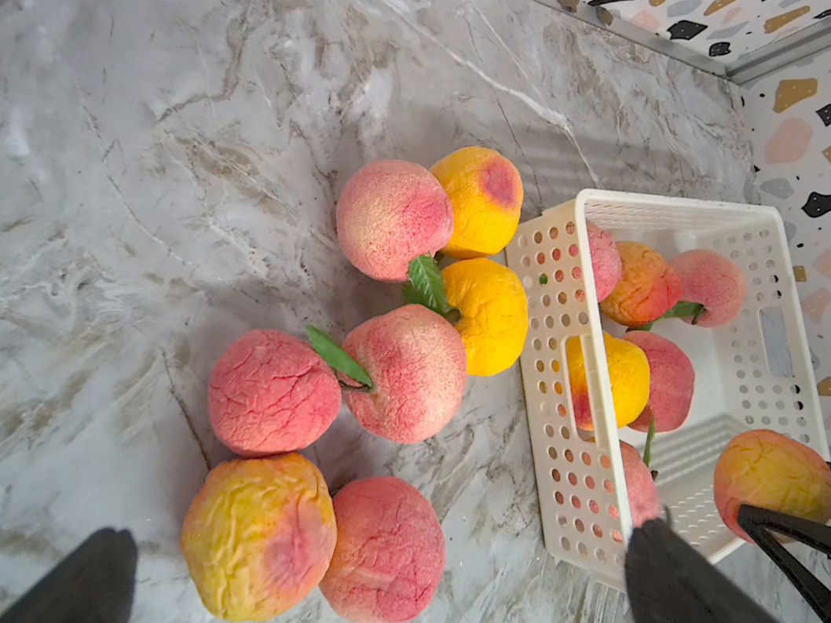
**Cutting away the image from the bottom up, is the pink-red peach at x=386, y=568 gone before the pink peach at x=392, y=205?**
yes

**If the gripper ignored the item closer to the image's top edge, which of the pink peach at x=392, y=205 or the pink-red peach at x=386, y=568 would it pick?**
the pink-red peach

